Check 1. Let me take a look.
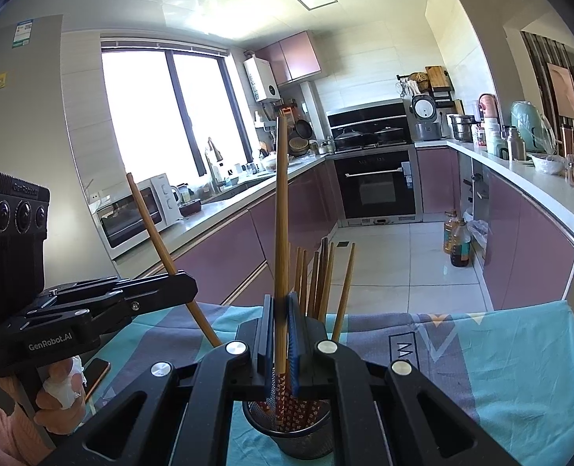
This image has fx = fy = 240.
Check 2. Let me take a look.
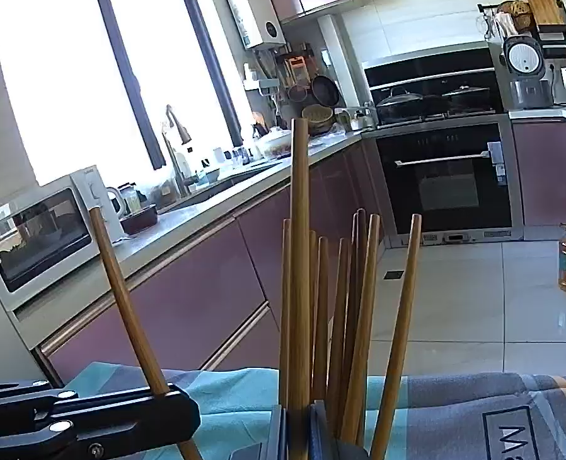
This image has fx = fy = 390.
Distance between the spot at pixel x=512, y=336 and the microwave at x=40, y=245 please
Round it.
About 5 feet
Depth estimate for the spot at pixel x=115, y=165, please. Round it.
About 5 feet
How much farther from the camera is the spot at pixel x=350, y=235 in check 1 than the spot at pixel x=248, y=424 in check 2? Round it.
6 feet
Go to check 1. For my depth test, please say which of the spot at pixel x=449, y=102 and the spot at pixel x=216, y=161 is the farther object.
The spot at pixel x=449, y=102
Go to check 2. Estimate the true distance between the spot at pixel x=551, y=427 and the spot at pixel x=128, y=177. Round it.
About 6 feet
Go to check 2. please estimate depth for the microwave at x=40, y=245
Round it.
About 3 feet
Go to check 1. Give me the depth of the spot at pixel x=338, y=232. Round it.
About 8 feet
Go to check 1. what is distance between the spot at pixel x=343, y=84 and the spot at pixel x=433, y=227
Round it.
About 6 feet
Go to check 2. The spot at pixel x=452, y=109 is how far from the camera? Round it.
About 7 feet
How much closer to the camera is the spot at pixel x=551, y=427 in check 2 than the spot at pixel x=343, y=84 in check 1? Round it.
7 feet
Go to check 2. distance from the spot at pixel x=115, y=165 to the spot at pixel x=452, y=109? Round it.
About 6 feet
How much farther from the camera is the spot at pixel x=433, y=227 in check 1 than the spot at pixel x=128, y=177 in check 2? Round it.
1 foot
